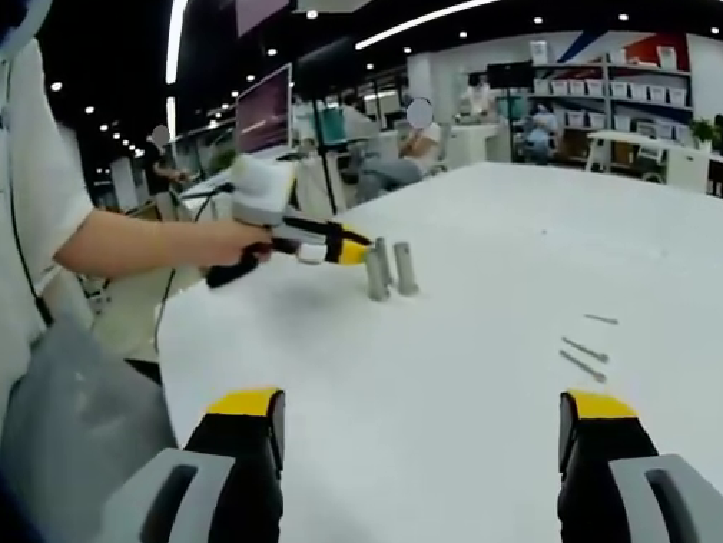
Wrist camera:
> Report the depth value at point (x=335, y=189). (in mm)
2316 millimeters.
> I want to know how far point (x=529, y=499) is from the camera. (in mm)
129 millimeters.
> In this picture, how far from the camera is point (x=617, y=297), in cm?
25.8 centimeters.
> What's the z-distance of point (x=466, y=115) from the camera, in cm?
419.2 centimeters.
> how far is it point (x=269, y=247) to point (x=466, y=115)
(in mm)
4877 millimeters.
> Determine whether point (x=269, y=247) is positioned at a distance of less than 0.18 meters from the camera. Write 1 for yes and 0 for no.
0
